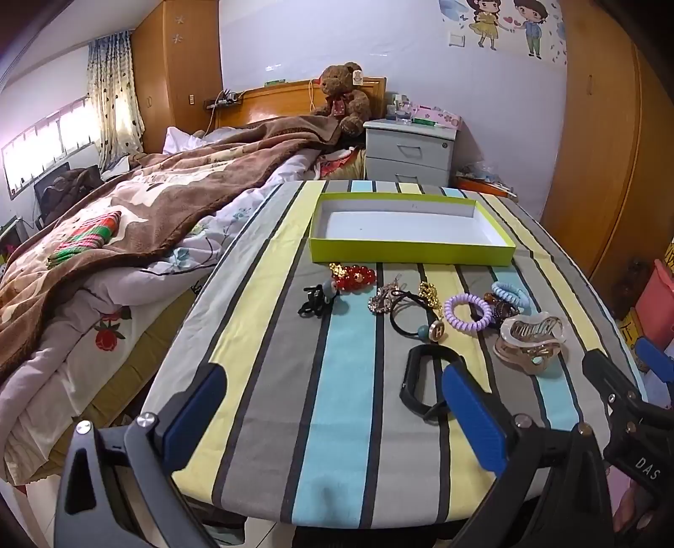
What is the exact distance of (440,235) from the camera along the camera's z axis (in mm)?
362

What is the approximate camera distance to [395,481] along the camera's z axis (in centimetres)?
13.7

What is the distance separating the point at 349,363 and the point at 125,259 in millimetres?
483

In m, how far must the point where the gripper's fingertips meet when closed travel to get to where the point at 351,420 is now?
0.08

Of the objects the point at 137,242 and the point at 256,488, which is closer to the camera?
the point at 256,488

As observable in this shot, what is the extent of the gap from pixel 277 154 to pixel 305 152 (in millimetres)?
118

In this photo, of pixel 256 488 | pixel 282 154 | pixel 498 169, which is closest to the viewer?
pixel 256 488

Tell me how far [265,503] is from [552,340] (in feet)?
0.88

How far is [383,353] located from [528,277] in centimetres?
25.6

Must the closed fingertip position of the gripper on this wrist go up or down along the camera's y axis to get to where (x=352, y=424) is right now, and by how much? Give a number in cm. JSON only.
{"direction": "down", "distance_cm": 6.5}

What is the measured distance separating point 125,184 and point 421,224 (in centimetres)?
142.7

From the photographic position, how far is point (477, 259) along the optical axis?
304 millimetres

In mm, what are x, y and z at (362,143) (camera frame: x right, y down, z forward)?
(143, -711, 1111)

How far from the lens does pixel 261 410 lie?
0.595 feet

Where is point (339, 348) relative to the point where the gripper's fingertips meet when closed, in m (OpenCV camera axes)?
(0.005, 0.017, 0.097)

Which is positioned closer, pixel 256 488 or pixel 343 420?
pixel 256 488

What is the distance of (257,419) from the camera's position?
6.94 inches

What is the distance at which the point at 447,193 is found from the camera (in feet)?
1.68

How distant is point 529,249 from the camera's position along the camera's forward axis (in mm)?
344

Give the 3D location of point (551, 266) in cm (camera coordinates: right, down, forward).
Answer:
(35.4, -3.8, 31.0)

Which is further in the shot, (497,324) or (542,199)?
(542,199)

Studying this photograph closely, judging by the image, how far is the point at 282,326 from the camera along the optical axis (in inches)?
9.75

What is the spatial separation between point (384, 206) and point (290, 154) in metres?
0.59

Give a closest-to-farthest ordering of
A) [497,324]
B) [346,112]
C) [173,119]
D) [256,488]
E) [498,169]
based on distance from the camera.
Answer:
[256,488], [497,324], [346,112], [498,169], [173,119]

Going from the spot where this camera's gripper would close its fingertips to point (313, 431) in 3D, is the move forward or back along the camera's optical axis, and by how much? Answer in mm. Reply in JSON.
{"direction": "forward", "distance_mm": 39}

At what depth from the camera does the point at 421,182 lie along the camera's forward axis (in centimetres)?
103.7

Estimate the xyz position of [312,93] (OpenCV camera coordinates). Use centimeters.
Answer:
(-13.7, -127.2, 132.2)
